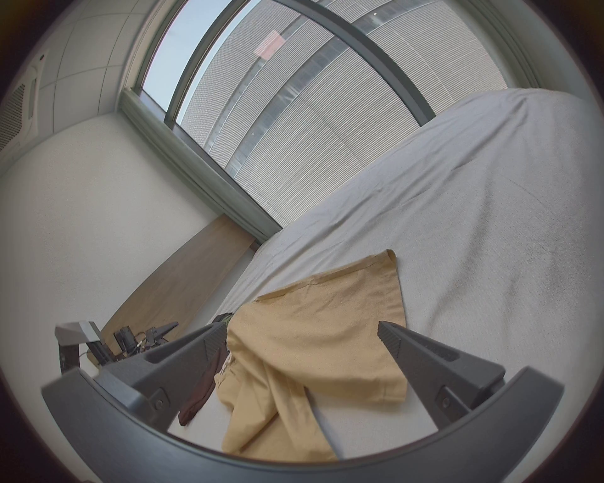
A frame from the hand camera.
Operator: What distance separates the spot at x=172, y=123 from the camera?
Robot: Approx. 44.3 inches.
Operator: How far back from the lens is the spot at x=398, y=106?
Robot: Approx. 28.7 inches.
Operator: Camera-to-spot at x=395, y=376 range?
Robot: Approx. 4.3 inches.
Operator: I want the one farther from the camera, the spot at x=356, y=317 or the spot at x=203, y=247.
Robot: The spot at x=203, y=247.
